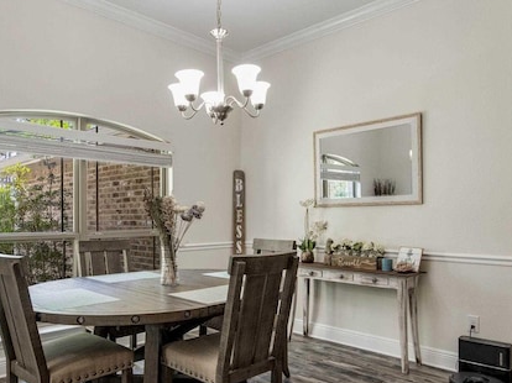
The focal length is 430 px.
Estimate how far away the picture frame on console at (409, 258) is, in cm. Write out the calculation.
Endpoints: (393, 262), (421, 262)
Physical span ≈ 21.3 cm
Span in pixels = 421 - 393 = 28 px
Distance from the camera = focal length × physical span / span in pixels = 430 × 21.3 / 28 = 327.1 cm
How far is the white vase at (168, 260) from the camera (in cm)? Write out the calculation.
Endpoints: (164, 240), (164, 285)
Physical span ≈ 28.6 cm
Span in pixels = 285 - 240 = 45 px
Distance from the camera = focal length × physical span / span in pixels = 430 × 28.6 / 45 = 273.3 cm
